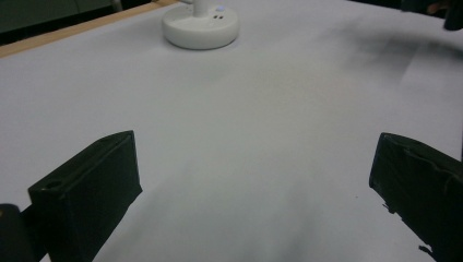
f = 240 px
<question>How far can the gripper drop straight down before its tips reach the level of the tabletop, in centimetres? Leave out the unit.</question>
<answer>7.2</answer>
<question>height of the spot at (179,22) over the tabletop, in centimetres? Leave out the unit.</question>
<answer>3.0</answer>
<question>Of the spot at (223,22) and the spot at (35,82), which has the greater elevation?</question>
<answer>spot at (223,22)</answer>
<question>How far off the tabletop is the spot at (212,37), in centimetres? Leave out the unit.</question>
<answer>2.1</answer>
